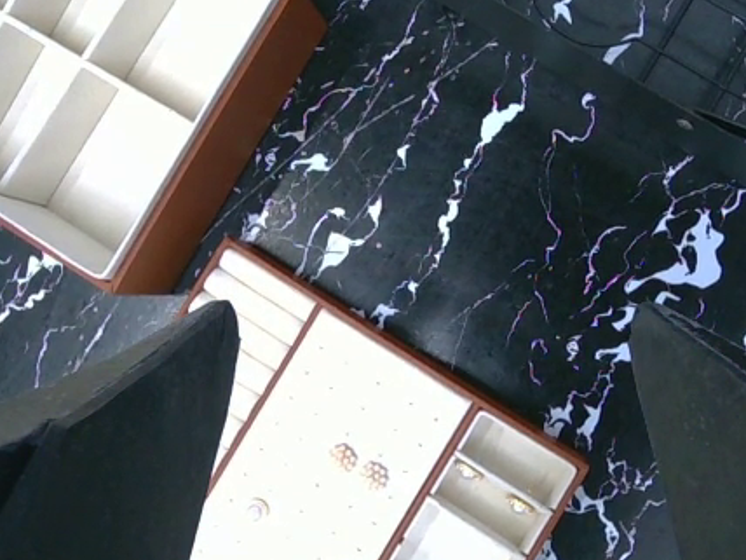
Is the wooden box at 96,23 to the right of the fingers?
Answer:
no
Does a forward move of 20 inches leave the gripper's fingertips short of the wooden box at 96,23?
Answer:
no
